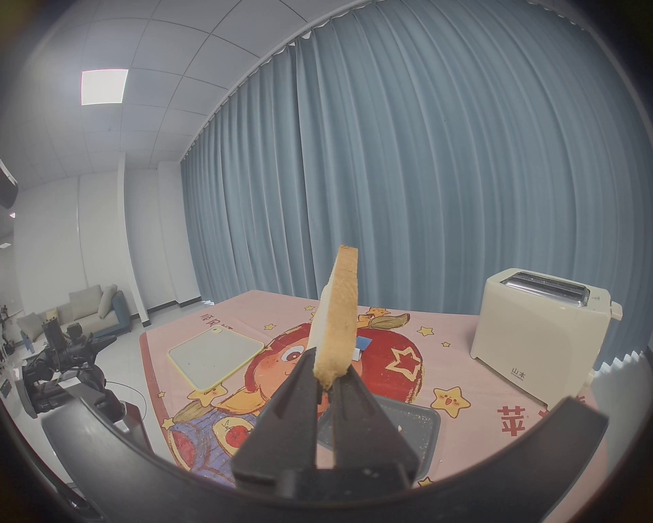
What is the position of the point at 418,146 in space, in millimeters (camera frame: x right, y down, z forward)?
(484, -605, 765)

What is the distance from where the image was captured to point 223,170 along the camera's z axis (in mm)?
1729

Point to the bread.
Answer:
(339, 315)

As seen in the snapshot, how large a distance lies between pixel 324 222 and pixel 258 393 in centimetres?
104.2

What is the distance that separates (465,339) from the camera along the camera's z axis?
1.020ft

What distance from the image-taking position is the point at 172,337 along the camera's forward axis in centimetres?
44.1

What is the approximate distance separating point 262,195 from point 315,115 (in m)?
0.796

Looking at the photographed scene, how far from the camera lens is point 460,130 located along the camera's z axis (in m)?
0.635

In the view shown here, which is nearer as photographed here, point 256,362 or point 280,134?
point 256,362

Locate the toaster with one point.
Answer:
(542, 334)

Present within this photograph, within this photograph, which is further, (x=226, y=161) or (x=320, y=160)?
(x=226, y=161)

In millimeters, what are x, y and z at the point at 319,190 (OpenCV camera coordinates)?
(-49, -475, 1132)

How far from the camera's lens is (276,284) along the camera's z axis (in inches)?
62.79

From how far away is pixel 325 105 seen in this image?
936 millimetres

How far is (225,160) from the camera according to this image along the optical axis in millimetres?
1672

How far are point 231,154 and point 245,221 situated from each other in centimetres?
78.7

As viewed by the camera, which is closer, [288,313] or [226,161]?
[288,313]

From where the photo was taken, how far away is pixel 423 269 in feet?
2.915

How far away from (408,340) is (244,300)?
27.28 inches
